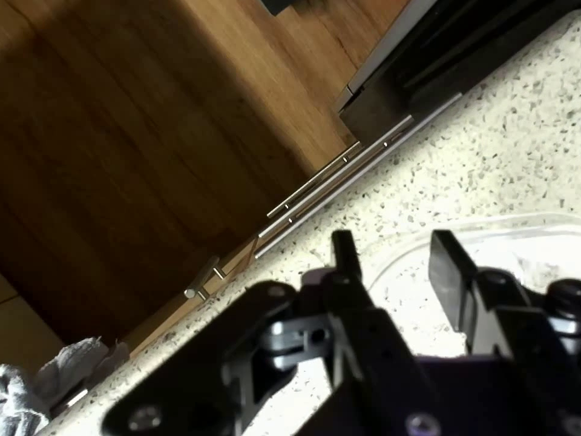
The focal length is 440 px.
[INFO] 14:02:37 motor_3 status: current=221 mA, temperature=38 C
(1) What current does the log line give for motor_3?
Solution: The log gives a current of 221 mA for motor_3.
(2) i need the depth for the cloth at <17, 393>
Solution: I'd say 34.3 centimeters.
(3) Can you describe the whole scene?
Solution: A black gripper reaches over a pale speckled countertop, where a clear plastic item lies near its fingers. Metal bar handles stick out below the counter edge, next to an open black compartment or drawer. The wood-look floor is partly in shadow, and a grey cloth is at the lower left.
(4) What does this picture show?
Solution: It shows a black gripper over a speckled countertop, with metal bar handles along its edge and a wooden floor below.
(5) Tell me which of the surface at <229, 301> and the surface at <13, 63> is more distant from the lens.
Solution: The surface at <13, 63> is more distant.
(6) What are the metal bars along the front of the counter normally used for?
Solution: Pulling drawers or doors open
